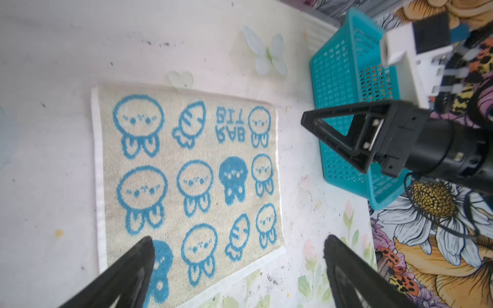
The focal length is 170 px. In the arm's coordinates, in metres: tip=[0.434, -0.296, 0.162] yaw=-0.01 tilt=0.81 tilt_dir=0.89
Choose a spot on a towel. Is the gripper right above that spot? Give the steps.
Towel: pixel (185, 149)
Going straight down, the gripper lands at: (173, 206)
Error right in the image: about 0.012 m
Error up in the image: about 0.068 m
Image right, in the arm's axes = (cos(yaw), sin(yaw)) = (cos(-0.01), sin(-0.01)) = (1.000, -0.010)
Image up, in the arm's axes = (-sin(yaw), cos(yaw)) = (0.010, 1.000)
Move = error right * image right + error up * image up = 0.012 * (1.000, -0.010) + 0.068 * (0.010, 1.000) = (0.013, 0.068) m
Target = tip + move = (0.434, -0.296) + (0.013, 0.068) = (0.447, -0.228) m
Length of the move = sqrt(0.013^2 + 0.068^2) = 0.069 m
Lined up (within 0.02 m)? 0.069 >= 0.02, so no
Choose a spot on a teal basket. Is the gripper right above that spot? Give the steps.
Teal basket: pixel (351, 78)
Going straight down, the gripper lands at: (173, 206)
Error right in the image: about 0.277 m
Error up in the image: about 0.197 m
Image right, in the arm's axes = (cos(yaw), sin(yaw)) = (cos(-0.01), sin(-0.01)) = (1.000, -0.010)
Image up, in the arm's axes = (-sin(yaw), cos(yaw)) = (0.010, 1.000)
Move = error right * image right + error up * image up = 0.277 * (1.000, -0.010) + 0.197 * (0.010, 1.000) = (0.279, 0.194) m
Target = tip + move = (0.434, -0.296) + (0.279, 0.194) = (0.713, -0.102) m
Length of the move = sqrt(0.279^2 + 0.194^2) = 0.340 m
Lined up (within 0.02 m)? 0.340 >= 0.02, so no
